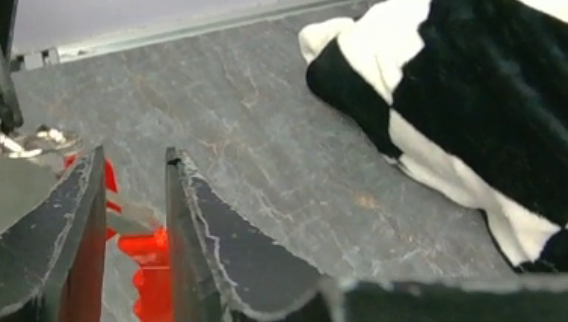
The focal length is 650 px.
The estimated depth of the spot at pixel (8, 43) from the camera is 191 mm.
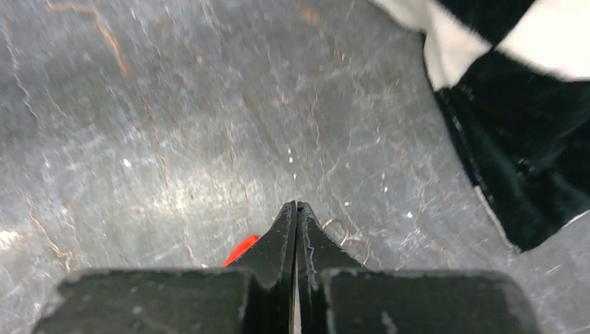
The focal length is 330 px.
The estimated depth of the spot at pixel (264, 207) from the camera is 256 mm.
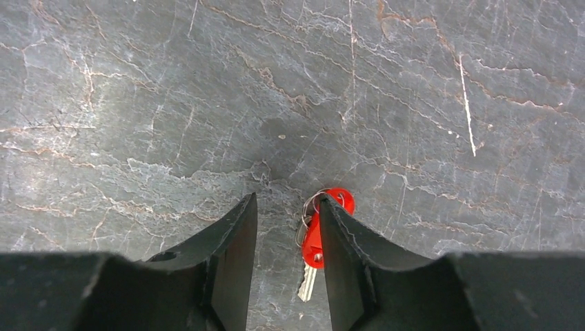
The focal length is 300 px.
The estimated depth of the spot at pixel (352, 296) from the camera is 69 mm.
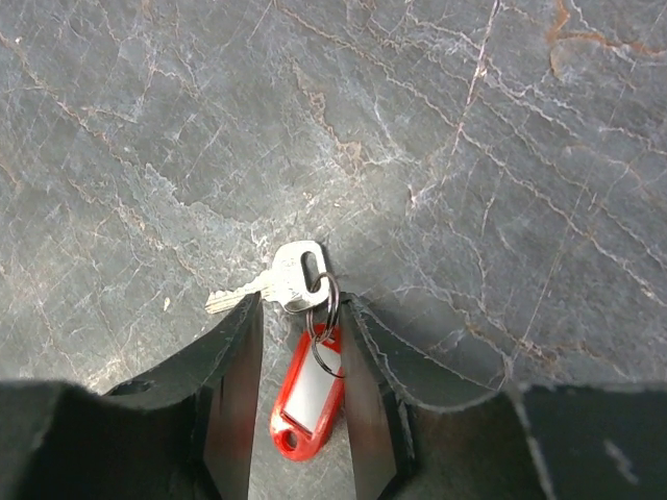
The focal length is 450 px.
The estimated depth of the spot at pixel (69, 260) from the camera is 201 mm.
